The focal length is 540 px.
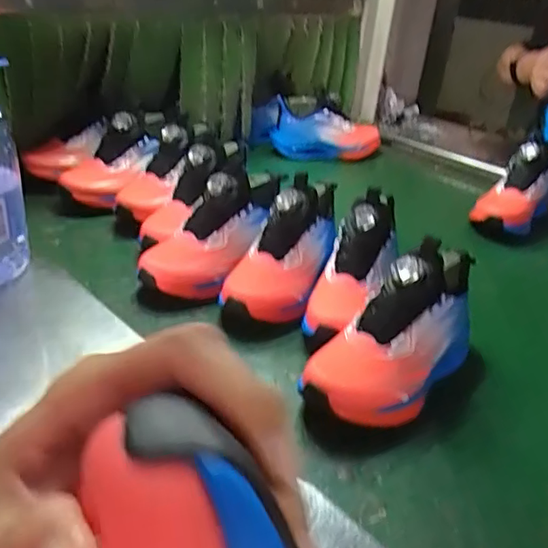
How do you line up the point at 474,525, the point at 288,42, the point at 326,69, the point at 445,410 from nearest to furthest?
the point at 474,525 < the point at 445,410 < the point at 288,42 < the point at 326,69

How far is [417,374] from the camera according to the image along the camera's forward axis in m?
0.479

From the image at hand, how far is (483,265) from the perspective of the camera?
747 mm

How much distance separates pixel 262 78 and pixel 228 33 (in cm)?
16.2

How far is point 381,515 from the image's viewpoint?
391mm

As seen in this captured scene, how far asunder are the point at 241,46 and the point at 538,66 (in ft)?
2.075

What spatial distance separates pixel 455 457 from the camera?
17.47 inches

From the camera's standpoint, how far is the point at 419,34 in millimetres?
1278

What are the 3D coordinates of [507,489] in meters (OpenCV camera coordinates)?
(0.181, 0.167, 0.422)

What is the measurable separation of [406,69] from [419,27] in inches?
3.62

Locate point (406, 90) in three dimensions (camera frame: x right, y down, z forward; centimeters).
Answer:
(32.8, -45.4, 134.3)

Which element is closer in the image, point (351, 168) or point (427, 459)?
point (427, 459)

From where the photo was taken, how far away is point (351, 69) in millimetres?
1195

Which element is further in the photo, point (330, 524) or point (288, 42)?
point (288, 42)

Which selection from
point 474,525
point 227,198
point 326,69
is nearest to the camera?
point 474,525

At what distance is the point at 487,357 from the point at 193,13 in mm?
681

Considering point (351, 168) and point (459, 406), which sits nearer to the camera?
point (459, 406)

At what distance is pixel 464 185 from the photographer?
3.475 ft

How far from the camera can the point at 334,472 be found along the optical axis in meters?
0.428

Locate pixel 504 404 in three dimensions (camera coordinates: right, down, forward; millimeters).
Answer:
(218, 123, 513)

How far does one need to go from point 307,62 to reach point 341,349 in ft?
2.573

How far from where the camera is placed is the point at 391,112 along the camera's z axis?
1.263 metres

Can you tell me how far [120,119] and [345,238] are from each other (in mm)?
403
